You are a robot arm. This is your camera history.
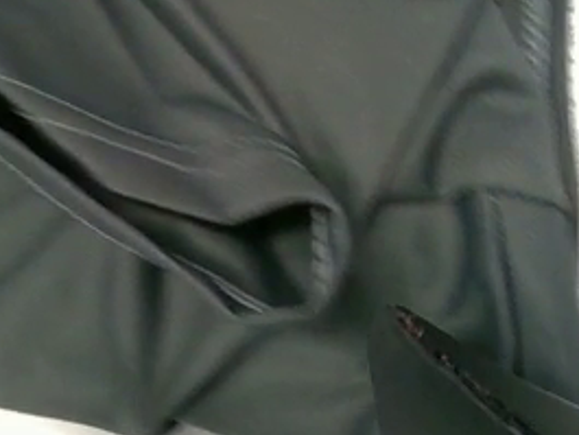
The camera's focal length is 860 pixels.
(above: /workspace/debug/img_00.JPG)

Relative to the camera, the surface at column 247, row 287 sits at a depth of 194 mm.
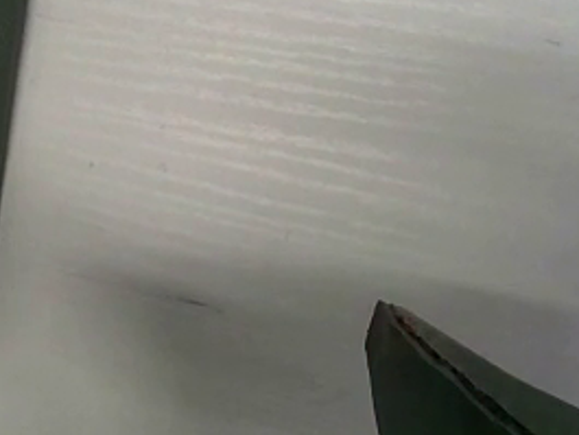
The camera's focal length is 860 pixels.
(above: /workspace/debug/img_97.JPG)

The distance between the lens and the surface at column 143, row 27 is 192 mm.
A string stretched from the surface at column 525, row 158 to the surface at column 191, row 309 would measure 84 mm.
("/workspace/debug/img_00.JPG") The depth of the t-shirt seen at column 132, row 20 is 201 mm.
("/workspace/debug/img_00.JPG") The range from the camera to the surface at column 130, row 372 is 206 mm.
